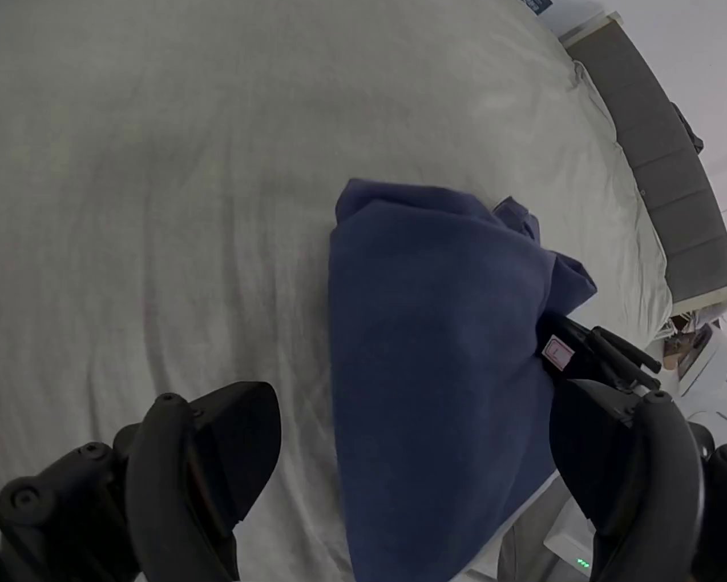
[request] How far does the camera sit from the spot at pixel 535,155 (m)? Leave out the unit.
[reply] 0.333
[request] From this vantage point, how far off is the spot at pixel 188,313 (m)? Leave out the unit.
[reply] 0.110
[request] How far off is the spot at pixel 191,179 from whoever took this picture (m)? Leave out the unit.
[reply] 0.116
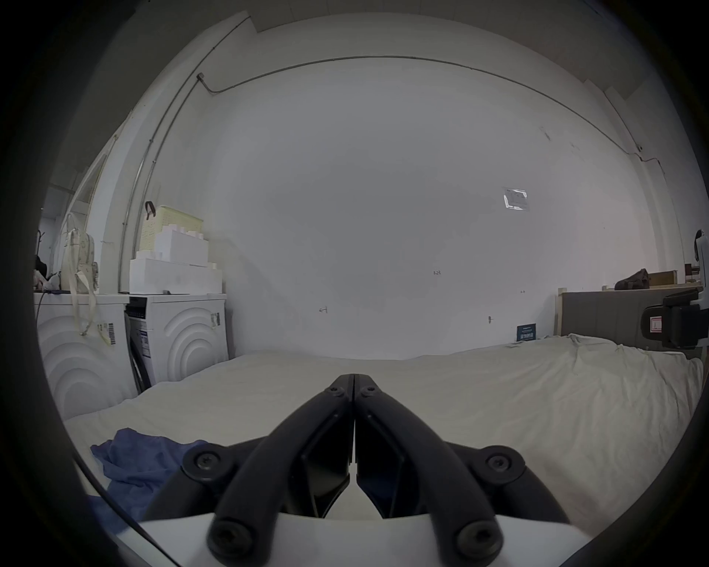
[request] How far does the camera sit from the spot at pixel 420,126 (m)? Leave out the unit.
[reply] 1.170
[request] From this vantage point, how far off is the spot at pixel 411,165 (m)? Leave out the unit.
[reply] 1.164
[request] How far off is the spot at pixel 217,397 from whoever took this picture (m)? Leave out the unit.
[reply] 0.517
